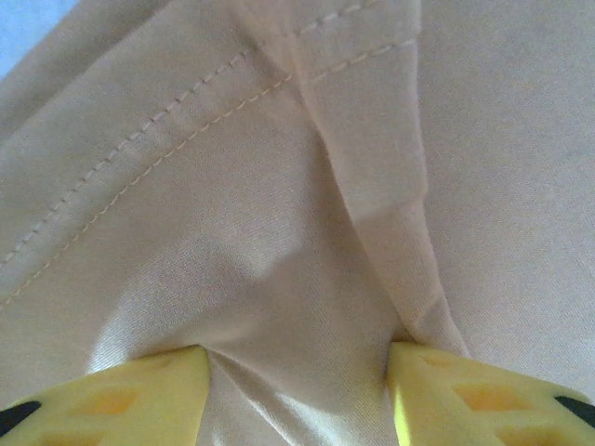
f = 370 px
Query: Could you check which is nearer to the camera, the surface at (x=438, y=430) or the surface at (x=238, y=363)?
[A] the surface at (x=238, y=363)
[B] the surface at (x=438, y=430)
Result: B
Query: How far is the surface at (x=529, y=111) from me, looking through this camera?
[A] 11.1 centimeters
[B] 7.1 centimeters
[C] 27.5 centimeters
[D] 17.5 centimeters
Result: B
Query: What distance is the surface at (x=564, y=96) from the camera at?
[A] 15.1 centimeters
[B] 7.0 centimeters
[C] 1.5 centimeters
[D] 3.2 centimeters
Result: B
Query: From the camera, how far is the surface at (x=118, y=170)?
[A] 13.1 centimeters
[B] 7.3 centimeters
Result: B
Query: Compare the depth of the surface at (x=328, y=333) and the surface at (x=292, y=36). Which is farther?
[A] the surface at (x=328, y=333)
[B] the surface at (x=292, y=36)
Result: A
